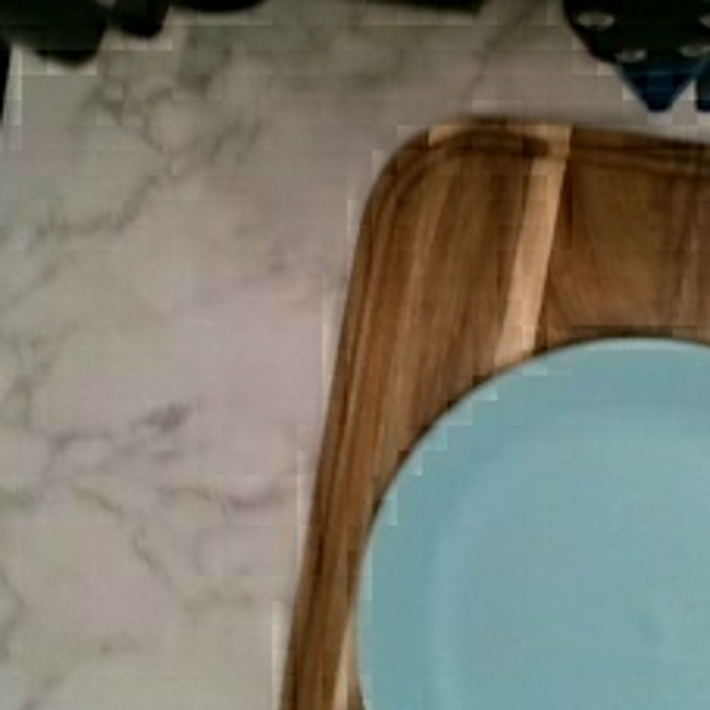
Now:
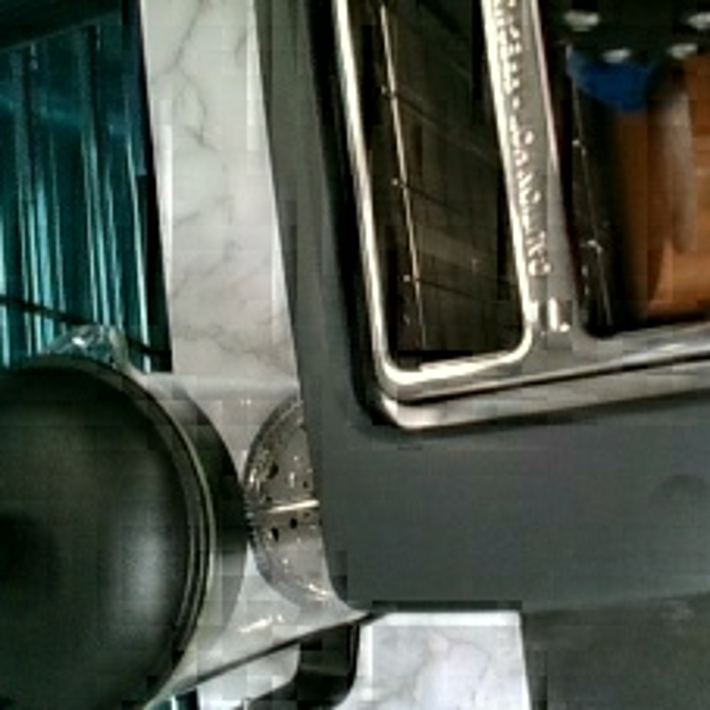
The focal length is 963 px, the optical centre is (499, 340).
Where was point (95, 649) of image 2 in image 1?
out of view
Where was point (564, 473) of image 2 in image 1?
out of view
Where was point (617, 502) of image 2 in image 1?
out of view
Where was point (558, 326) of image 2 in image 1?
out of view
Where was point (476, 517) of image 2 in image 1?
out of view
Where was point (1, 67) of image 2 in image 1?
out of view
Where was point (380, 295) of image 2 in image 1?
out of view
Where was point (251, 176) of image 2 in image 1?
out of view
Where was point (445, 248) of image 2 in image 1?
out of view
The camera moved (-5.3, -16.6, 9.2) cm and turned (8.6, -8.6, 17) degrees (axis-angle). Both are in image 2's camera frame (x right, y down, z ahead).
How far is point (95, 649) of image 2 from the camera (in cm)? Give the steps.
Same point in image 1: out of view, so can't triangulate
Depth ≈ 23.9 cm
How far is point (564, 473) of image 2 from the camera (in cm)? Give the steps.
Same point in image 1: out of view, so can't triangulate
Depth ≈ 21.6 cm
